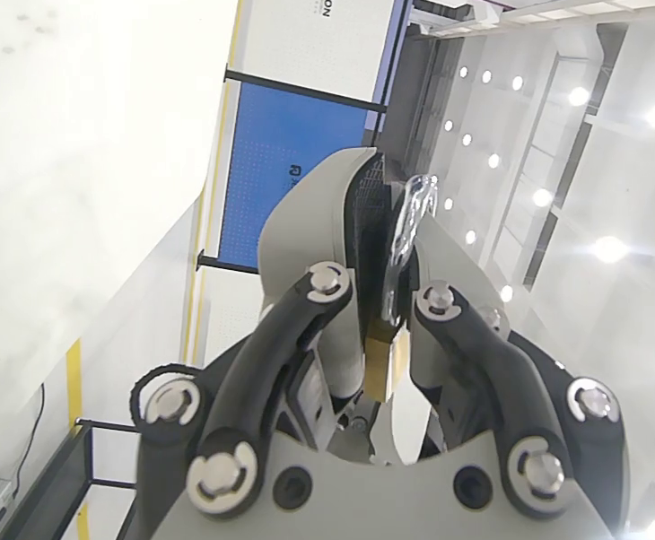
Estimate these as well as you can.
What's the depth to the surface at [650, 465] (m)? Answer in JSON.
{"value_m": 5.74}
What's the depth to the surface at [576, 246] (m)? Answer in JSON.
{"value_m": 7.17}
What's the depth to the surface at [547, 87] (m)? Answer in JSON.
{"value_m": 7.65}
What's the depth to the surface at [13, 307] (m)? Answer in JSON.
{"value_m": 0.30}
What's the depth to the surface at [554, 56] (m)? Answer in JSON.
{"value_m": 7.40}
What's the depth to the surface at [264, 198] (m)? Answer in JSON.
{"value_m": 3.38}
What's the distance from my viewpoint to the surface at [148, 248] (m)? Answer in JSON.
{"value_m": 0.55}
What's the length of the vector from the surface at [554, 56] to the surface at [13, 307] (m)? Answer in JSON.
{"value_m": 9.49}
